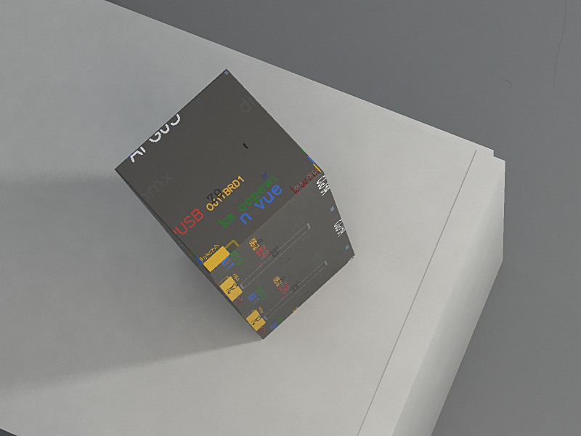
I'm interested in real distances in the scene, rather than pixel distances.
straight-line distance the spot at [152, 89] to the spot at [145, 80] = 0.7 cm
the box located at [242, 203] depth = 91.7 cm
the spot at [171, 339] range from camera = 112.8 cm
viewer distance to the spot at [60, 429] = 112.4 cm
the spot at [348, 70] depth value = 147.7 cm
